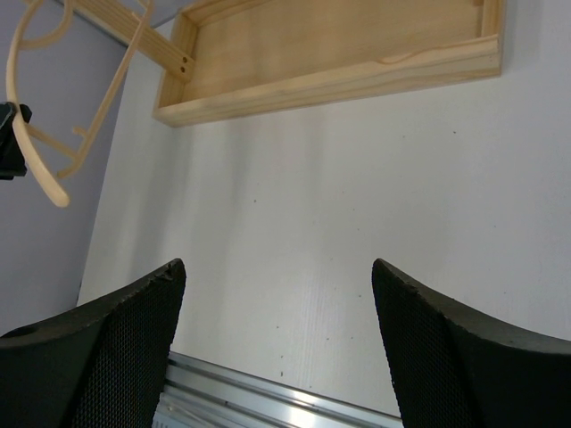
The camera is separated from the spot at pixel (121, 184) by 75.8cm.
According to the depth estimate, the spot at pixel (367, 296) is 40.4cm from the camera.
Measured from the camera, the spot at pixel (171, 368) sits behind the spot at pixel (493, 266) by 21.0cm.
